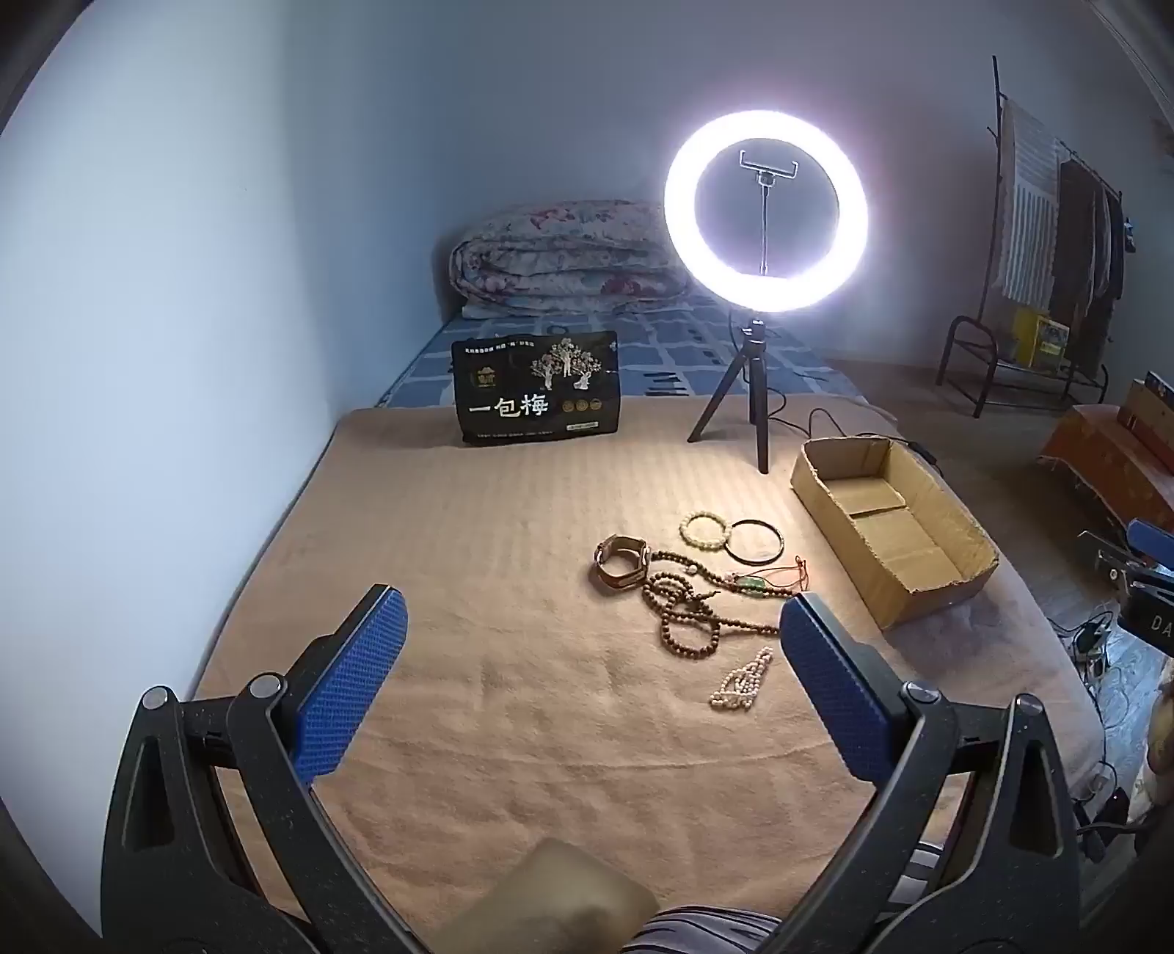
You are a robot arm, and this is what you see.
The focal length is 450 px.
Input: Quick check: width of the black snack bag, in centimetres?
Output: about 15.0 cm
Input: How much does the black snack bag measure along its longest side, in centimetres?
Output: about 23.6 cm
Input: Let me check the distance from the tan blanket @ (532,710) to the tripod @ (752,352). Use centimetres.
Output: about 50.4 cm
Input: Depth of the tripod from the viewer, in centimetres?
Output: about 57.1 cm
